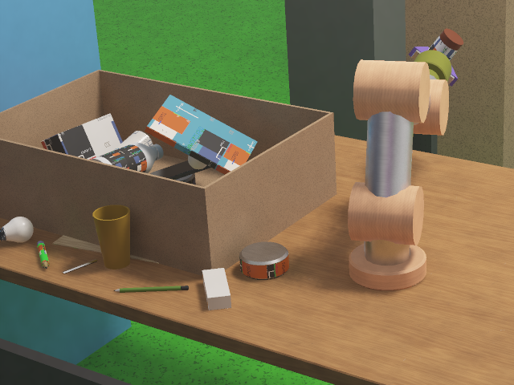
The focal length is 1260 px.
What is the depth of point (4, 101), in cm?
285.1
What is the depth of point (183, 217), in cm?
215.1
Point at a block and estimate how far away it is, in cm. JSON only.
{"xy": [216, 289], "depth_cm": 208.0}
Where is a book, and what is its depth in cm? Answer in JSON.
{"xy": [200, 135], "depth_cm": 238.5}
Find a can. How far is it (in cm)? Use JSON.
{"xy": [264, 261], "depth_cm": 213.7}
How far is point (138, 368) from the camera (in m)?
3.20
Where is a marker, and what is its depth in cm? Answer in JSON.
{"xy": [42, 254], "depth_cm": 226.1}
